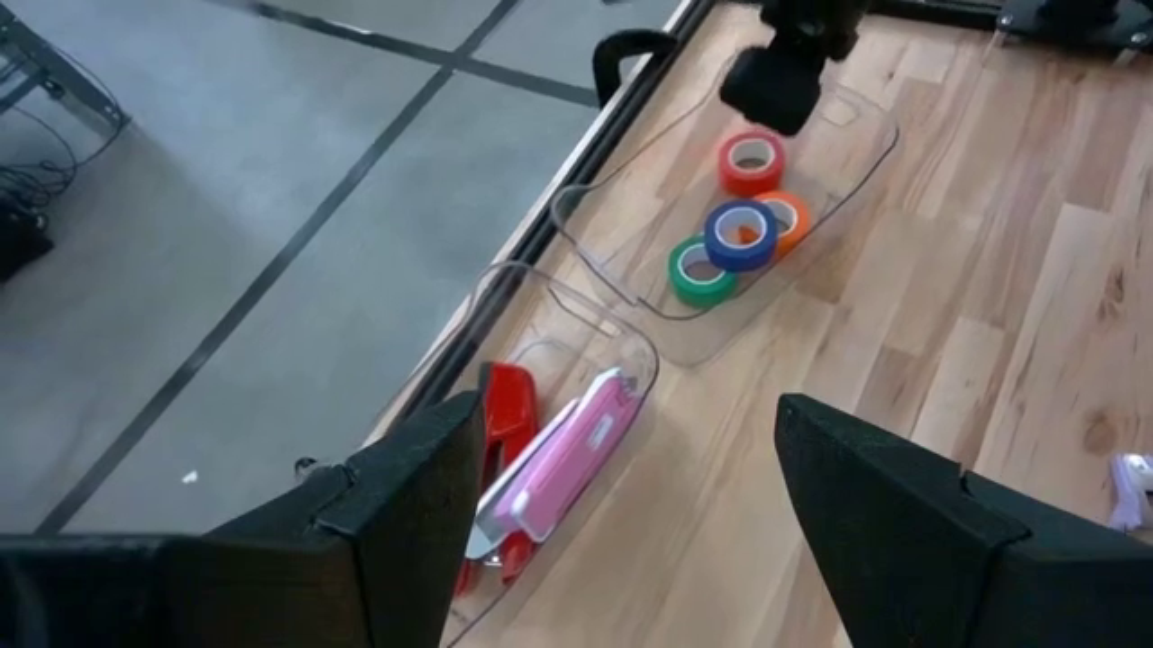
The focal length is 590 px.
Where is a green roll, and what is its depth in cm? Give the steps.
Location: (703, 294)
Edges: (674, 248), (719, 302)
Span in pixels = sqrt((719 - 674)^2 + (302 - 248)^2) = 70 px
True span ≈ 6.3 cm
Depth = focal length * true span / span in pixels = 590 * 6.3 / 70 = 53.1 cm
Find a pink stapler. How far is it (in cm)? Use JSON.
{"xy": [534, 503], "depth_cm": 35.8}
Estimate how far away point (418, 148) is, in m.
2.026
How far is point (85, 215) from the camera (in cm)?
224.8
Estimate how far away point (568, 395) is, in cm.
51.3
